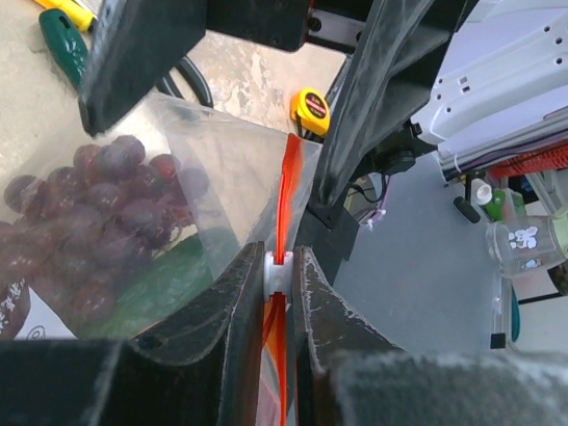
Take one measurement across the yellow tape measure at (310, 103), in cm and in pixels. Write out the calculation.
Actual size: about 6.2 cm
Opposite edges: (310, 87), (310, 132)
Size in the image = 132 - 87 = 45 px
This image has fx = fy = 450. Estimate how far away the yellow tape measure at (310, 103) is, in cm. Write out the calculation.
Distance = focal length * actual size / size in the image = 450 * 6.2 / 45 = 62.0 cm
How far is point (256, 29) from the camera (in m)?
0.170
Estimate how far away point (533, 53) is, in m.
0.424
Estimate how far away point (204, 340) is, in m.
0.073
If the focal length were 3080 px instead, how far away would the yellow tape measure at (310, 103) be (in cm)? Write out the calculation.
Distance = focal length * actual size / size in the image = 3080 * 6.2 / 45 = 424.4 cm
